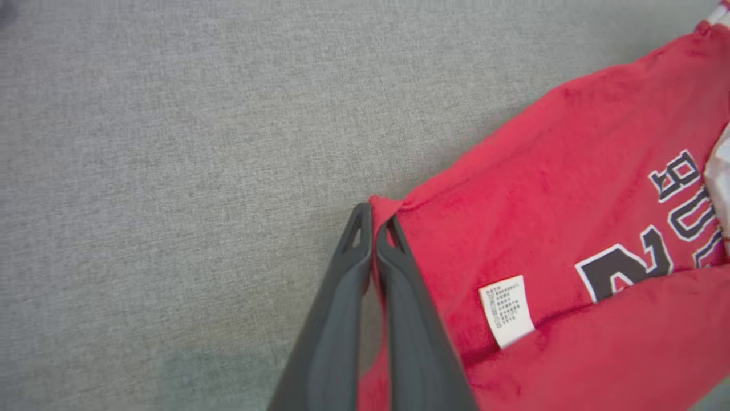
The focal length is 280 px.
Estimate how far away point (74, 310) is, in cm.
11.6
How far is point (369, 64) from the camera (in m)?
0.166
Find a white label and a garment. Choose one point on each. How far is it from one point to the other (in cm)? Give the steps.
White label: pixel (503, 294), depth ~ 15.2 cm
Garment: pixel (568, 207), depth ~ 17.1 cm
Offset in the image plane ~ 7.0 cm
Depth offset = 17.1 - 15.2 = 1.9 cm
Distance = sqrt(offset in the image plane**2 + depth offset**2) = sqrt(7.0**2 + 1.9**2) = 7.3 cm
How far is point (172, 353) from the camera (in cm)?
12.0
